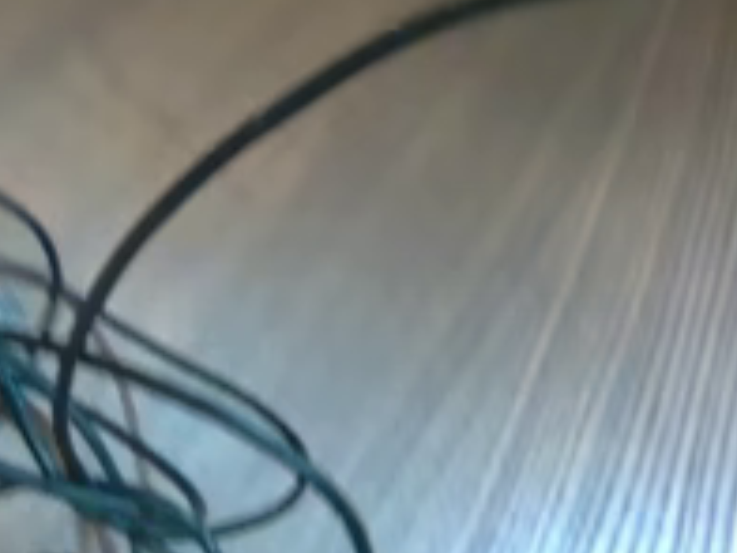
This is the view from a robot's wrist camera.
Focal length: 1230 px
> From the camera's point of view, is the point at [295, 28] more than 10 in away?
yes
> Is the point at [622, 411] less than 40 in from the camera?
yes
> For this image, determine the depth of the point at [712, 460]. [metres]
From the lens, the point at [712, 460] is about 0.543 m away.
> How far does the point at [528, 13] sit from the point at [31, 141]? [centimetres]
The distance from the point at [31, 141] to the point at [528, 13] is 31.8 cm.
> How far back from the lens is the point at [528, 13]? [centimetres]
The estimated depth of the point at [528, 13] from the camera is 65.4 cm.
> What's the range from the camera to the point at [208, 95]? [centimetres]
The distance from the camera to the point at [208, 95] is 48.8 cm.
